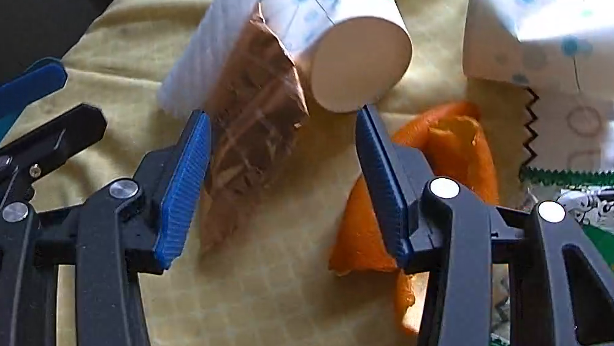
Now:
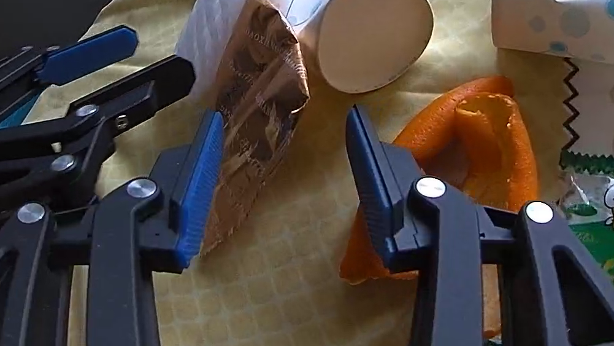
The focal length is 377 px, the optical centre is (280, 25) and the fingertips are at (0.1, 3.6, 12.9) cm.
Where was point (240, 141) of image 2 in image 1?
[238, 150]
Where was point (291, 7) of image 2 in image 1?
[286, 33]
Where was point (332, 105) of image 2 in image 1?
[321, 121]
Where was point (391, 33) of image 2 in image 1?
[375, 62]
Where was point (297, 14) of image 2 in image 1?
[293, 41]
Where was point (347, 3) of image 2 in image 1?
[338, 36]
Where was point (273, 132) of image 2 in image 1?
[273, 143]
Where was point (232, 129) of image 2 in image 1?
[230, 139]
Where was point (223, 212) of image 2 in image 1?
[221, 214]
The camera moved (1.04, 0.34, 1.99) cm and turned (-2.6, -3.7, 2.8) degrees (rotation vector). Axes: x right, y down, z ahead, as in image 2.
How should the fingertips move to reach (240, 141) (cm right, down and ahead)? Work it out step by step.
Same point in image 1: (238, 150)
Lens distortion: small
Without the rotation = (238, 150) rotated by (2.6, 3.7, -2.8) degrees = (269, 132)
Parallax in x = 269 - 240 = 29 px
Pixels from centre = 269 - 280 = -11 px
Depth = (focal length * move right - pixels from centre * move ahead) / parallax = (377 * 1.04 - (-11) * 1.99) / 29 = (392.08 - (-21.89)) / 29 = 413.97 / 29 = 14.3 cm
Right of the camera: about -1.6 cm
Down from the camera: about 4.6 cm
From the fingertips = (right, down, depth) - fingertips = (-1.6, 4.6, 14.3) - (0.1, 3.6, 12.9) = (-1.7, 1.0, 1.4) cm
Between the fingers? maybe
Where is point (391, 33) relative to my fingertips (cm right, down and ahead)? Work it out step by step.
Same point in image 1: (375, 62)
Lens distortion: small
Without the rotation = (375, 62) rotated by (2.6, 3.7, -2.8) degrees = (402, 40)
Parallax in x = 402 - 391 = 11 px
Pixels from centre = 402 - 280 = 122 px
Depth = (focal length * move right - pixels from centre * move ahead) / parallax = (377 * 1.04 - 122 * 1.99) / 11 = (392.08 - 242.78) / 11 = 149.3 / 11 = 13.6 cm
Right of the camera = (x - centre x) * depth / focal length = (391 - 280) * 13.6 / 377 = 4.0 cm
Down from the camera = (y - centre y) * depth / focal length = (33 - 25) * 13.6 / 377 = 0.3 cm
From the fingertips = (right, down, depth) - fingertips = (4.0, 0.3, 13.6) - (0.1, 3.6, 12.9) = (3.9, -3.3, 0.7) cm
Between the fingers? no
